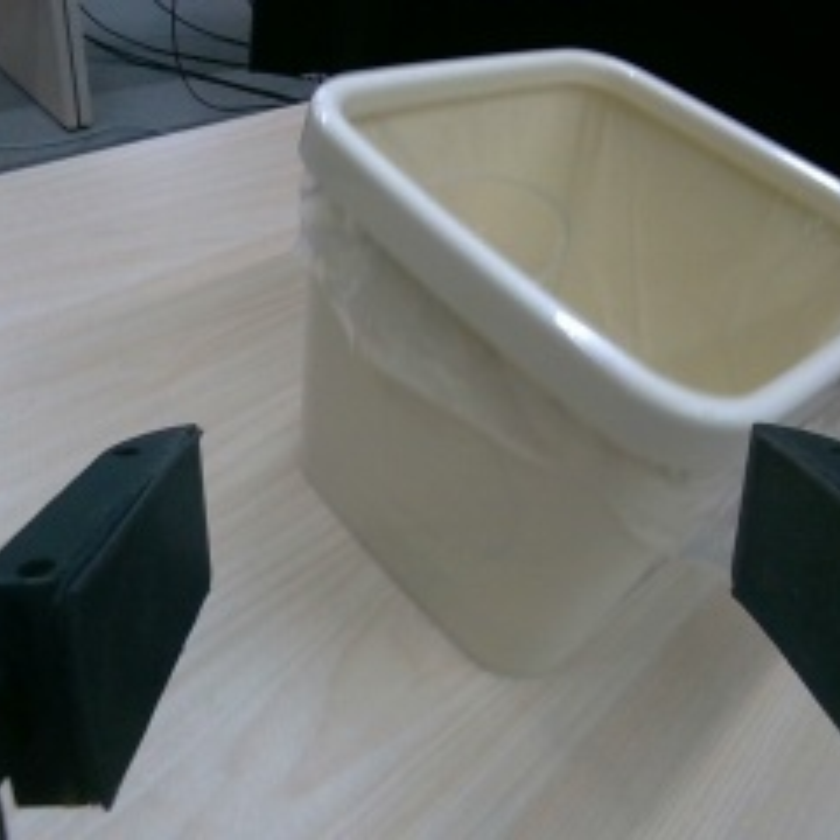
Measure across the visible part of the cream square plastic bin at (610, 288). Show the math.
Real size ≈ 21.1 cm
Edge pixels: (402, 582), (681, 92)
Size in pixels = sqrt((681 - 402)^2 + (582 - 92)^2) = 564 px
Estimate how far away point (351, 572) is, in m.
0.291
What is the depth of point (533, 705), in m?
0.268
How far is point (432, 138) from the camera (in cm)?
26.5
